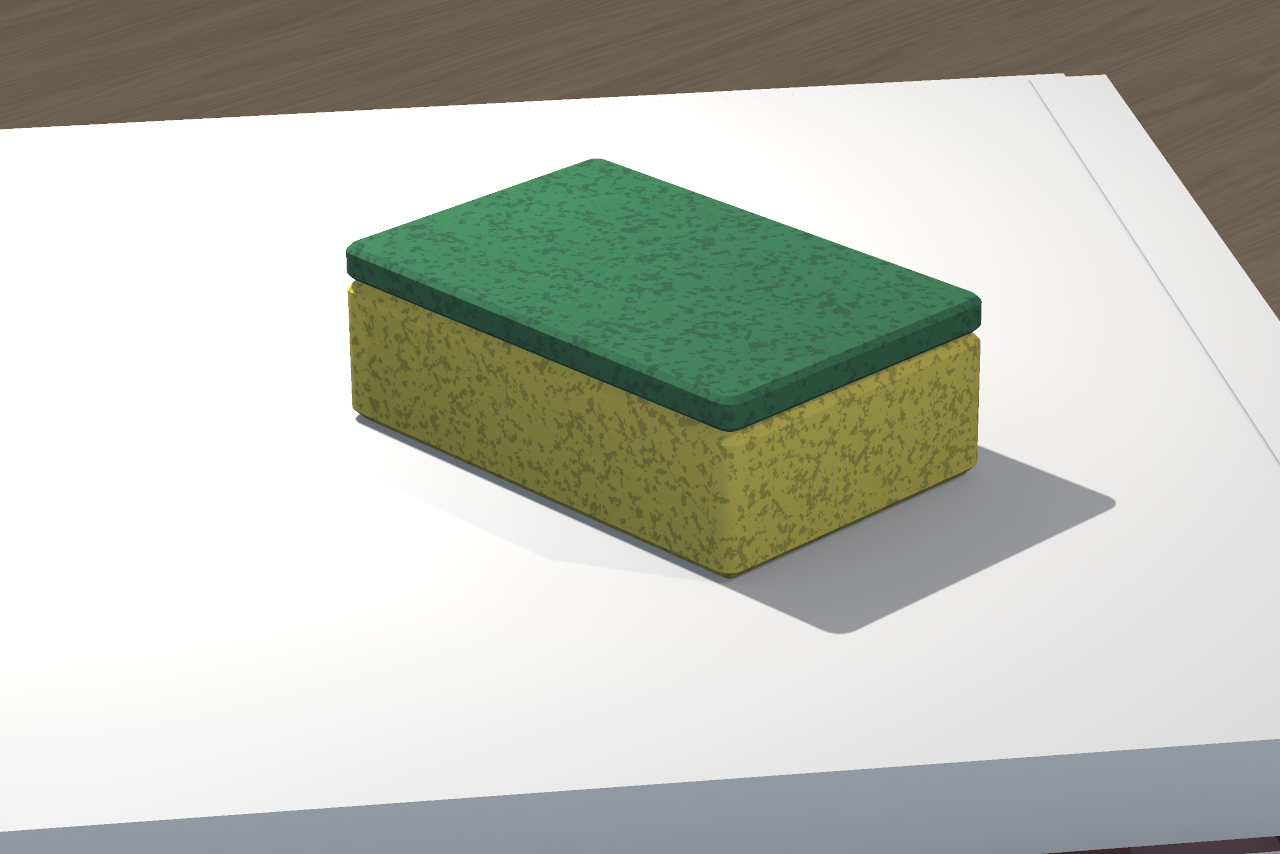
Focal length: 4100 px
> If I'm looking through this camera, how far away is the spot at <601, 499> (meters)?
0.656 meters
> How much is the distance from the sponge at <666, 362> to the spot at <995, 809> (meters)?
0.094 meters
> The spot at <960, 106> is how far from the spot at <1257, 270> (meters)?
1.082 meters
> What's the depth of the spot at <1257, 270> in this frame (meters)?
1.896 meters
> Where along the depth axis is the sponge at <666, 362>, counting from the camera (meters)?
0.640 meters
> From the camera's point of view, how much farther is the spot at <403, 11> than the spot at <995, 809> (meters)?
1.653 meters
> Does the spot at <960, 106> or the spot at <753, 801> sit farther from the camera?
the spot at <960, 106>
